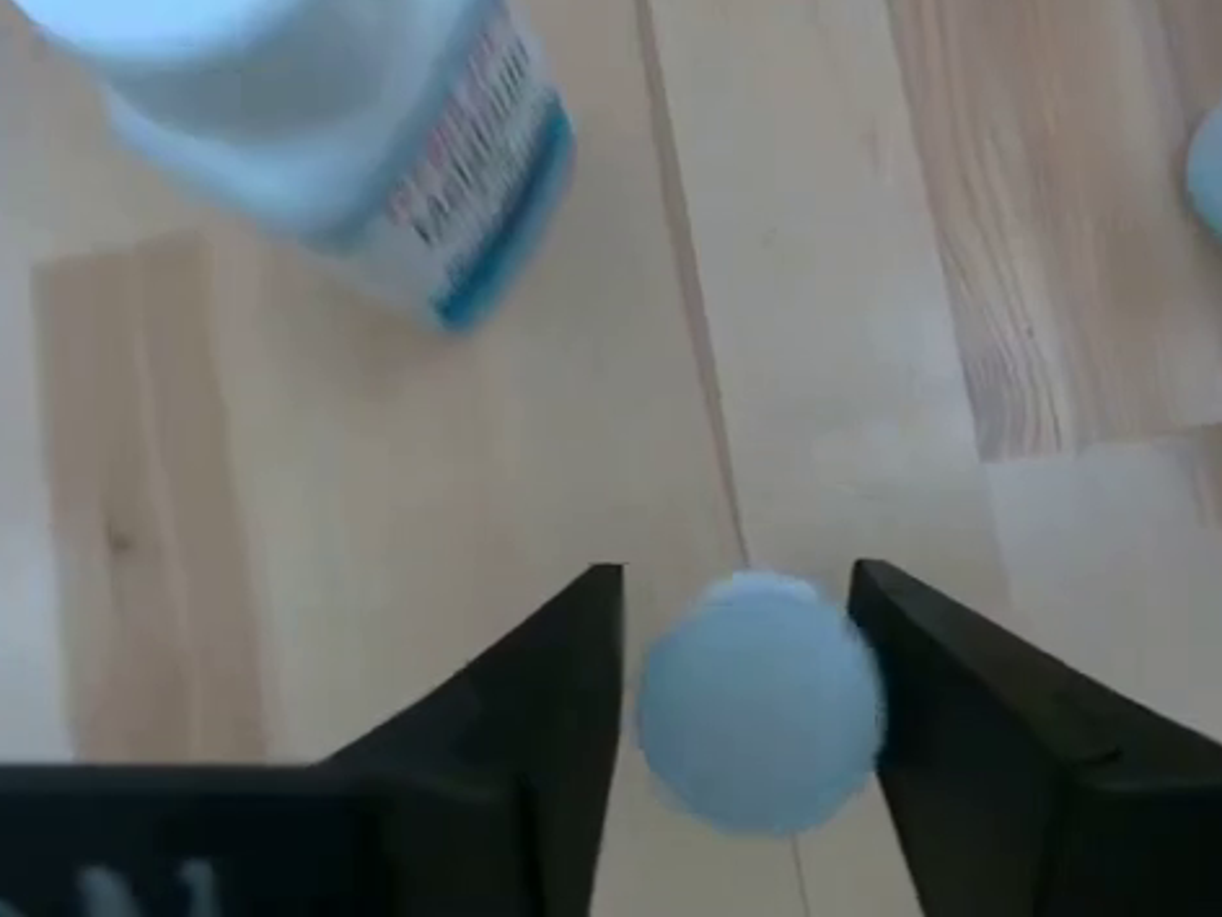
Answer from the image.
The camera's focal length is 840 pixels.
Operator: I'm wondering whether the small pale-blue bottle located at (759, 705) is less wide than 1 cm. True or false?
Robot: False.
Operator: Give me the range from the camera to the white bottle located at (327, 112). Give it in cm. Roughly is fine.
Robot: Depth: 9 cm.
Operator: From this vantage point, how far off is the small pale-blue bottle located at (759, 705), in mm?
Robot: I'd estimate 88 mm.
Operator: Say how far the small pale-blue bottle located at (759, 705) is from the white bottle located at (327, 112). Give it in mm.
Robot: Close to 81 mm.
